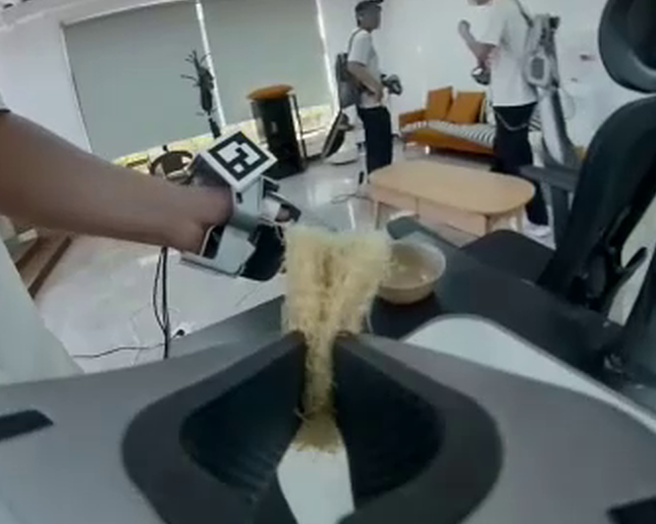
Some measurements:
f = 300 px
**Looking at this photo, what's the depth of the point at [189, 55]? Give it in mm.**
2773 mm

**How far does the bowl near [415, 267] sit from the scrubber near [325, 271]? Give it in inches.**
13.9 in

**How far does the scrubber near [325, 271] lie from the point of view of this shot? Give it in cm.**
11.7 cm

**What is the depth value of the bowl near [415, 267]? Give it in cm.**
44.5 cm

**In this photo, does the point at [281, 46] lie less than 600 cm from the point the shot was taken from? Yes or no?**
Yes

